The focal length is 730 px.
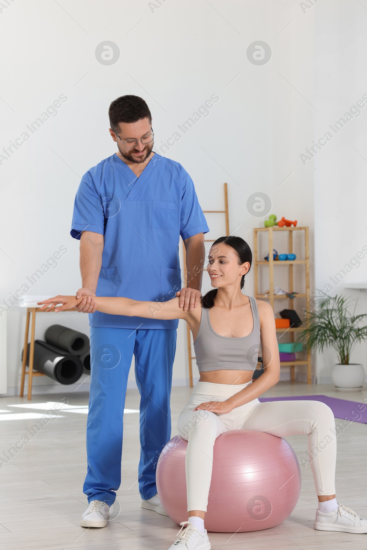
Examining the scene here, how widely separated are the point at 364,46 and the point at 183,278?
2322 mm

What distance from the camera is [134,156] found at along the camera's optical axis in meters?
2.36

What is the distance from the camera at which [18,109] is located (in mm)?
5323

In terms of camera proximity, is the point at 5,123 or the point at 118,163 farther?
the point at 5,123

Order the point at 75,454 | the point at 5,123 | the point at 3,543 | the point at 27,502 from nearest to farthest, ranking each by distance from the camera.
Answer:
the point at 3,543, the point at 27,502, the point at 75,454, the point at 5,123

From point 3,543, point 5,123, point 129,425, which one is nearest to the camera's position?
point 3,543

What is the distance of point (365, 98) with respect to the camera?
5.80m

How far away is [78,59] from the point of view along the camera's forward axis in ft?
17.8

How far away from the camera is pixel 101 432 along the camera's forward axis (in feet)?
7.71

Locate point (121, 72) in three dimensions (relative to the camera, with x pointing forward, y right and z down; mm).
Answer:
(5544, -472, -1534)

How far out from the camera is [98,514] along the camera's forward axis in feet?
7.60

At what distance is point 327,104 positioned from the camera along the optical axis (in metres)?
5.71

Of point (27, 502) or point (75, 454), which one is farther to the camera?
point (75, 454)

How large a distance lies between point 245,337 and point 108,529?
744mm

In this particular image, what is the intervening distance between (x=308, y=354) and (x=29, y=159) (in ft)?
8.47

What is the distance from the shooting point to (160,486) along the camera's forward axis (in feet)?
7.28

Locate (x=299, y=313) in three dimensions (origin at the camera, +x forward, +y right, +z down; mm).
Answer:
(5915, 935, 311)

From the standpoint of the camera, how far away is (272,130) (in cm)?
599

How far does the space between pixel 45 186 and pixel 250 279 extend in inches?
71.0

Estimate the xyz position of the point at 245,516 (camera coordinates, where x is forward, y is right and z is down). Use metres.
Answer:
(2.14, 0.18, 0.71)

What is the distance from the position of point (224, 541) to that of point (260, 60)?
4576mm

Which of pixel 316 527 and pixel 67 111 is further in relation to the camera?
pixel 67 111

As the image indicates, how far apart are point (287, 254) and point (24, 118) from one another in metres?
2.23
